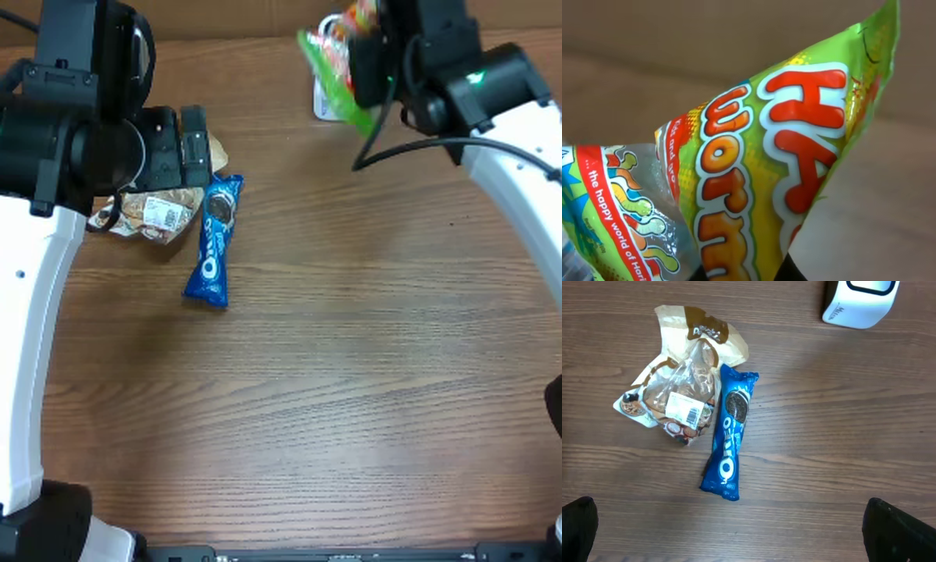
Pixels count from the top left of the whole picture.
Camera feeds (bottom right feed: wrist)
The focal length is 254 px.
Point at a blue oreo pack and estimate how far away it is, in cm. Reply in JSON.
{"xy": [729, 433], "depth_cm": 36.3}
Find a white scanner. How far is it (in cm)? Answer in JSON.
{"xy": [859, 301], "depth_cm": 36.9}
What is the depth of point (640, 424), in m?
0.394
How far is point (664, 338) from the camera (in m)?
0.400
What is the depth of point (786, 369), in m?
0.416
